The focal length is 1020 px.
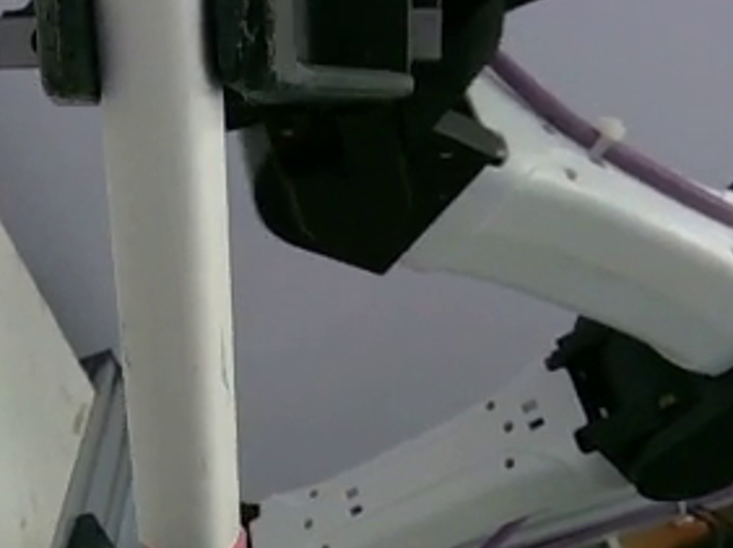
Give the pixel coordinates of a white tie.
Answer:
[596,141]

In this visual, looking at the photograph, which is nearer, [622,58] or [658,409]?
[658,409]

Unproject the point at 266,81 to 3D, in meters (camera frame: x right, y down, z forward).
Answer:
(-0.010, -0.019, 0.106)

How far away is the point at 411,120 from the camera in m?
0.31

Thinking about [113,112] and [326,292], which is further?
[326,292]

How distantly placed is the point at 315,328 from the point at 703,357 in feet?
1.43

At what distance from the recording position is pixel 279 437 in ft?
2.89

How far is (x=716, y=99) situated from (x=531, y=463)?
1.262 ft

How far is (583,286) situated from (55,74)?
32.1 centimetres

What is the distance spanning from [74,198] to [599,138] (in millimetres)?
496

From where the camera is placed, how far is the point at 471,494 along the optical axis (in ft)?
1.71

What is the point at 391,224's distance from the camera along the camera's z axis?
1.104 feet

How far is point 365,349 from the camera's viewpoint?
851 millimetres

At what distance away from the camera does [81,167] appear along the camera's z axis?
767 mm

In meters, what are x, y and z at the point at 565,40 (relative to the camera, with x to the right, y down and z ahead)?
(0.138, -0.161, 0.750)

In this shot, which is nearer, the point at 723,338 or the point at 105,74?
the point at 105,74

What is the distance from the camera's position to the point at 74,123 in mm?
752

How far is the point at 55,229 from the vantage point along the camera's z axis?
783mm
